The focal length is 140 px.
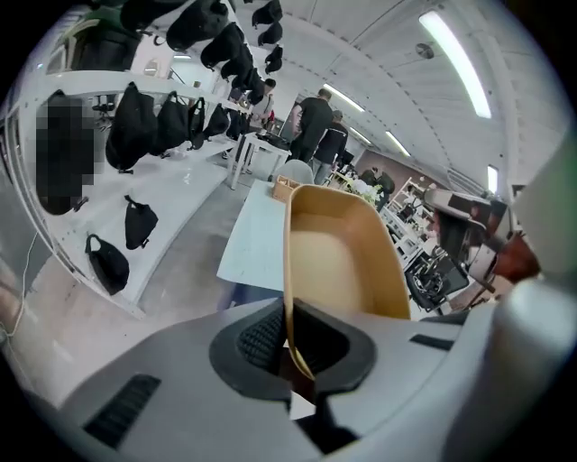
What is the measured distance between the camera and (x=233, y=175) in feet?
6.93

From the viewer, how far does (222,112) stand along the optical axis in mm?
651

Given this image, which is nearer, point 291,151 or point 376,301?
point 376,301

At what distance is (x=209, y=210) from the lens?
1.34 metres

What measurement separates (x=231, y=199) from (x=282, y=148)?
915 mm

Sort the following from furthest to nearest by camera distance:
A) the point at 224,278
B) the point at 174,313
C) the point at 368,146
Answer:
the point at 368,146
the point at 174,313
the point at 224,278

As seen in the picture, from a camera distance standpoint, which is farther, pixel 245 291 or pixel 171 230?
pixel 171 230

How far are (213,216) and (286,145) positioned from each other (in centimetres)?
122.7

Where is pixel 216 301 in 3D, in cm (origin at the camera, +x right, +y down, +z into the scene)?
(-47.1, 46.8, 79.0)

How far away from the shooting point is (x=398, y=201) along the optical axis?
3937 millimetres

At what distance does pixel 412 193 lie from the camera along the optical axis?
3469 millimetres

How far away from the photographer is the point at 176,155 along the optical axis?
0.60 meters

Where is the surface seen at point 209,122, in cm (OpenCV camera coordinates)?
(-48.1, -67.5, 63.7)

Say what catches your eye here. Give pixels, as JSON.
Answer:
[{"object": "container", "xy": [343, 262]}]

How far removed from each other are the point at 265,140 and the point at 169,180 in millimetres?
1182

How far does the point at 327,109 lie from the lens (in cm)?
142.7

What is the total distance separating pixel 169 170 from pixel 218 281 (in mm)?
772

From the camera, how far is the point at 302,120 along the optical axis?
1.49 metres
